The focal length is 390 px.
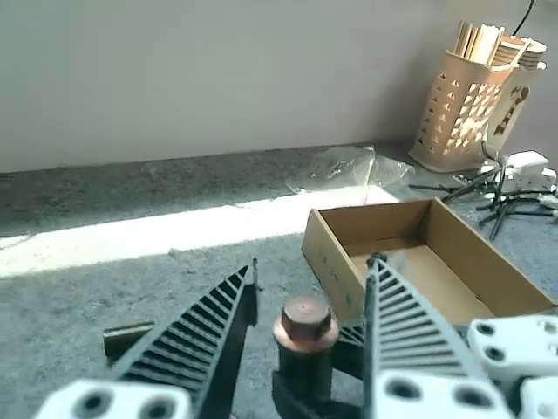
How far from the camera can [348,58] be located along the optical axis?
546 mm

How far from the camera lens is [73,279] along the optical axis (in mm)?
323

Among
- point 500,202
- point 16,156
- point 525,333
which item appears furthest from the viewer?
point 500,202

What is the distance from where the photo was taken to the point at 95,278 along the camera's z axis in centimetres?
32.7

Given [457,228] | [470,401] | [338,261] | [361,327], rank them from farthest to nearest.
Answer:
1. [457,228]
2. [338,261]
3. [361,327]
4. [470,401]

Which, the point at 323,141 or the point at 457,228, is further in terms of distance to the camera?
the point at 323,141

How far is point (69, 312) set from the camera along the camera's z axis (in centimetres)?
29.6

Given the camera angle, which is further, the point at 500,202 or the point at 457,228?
the point at 500,202

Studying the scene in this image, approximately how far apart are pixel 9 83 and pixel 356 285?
1.264 feet

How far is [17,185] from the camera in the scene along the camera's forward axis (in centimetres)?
41.6

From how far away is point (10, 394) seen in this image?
24.1 centimetres

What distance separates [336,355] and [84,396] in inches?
3.76

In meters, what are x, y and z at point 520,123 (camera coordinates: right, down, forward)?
(0.455, -0.161, 0.745)

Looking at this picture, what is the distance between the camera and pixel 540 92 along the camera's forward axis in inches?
28.61

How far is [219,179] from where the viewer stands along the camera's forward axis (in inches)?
19.13

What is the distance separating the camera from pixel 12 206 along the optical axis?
0.388 metres

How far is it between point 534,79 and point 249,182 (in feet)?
1.427

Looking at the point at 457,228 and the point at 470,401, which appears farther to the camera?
the point at 457,228

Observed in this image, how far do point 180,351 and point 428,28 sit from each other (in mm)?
617

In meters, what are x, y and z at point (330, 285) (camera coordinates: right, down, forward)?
(0.044, 0.066, 0.340)

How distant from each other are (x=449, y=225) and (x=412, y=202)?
0.138 ft

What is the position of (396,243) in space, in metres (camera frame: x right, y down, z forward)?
(0.127, 0.038, 0.427)

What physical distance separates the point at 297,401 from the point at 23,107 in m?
0.426
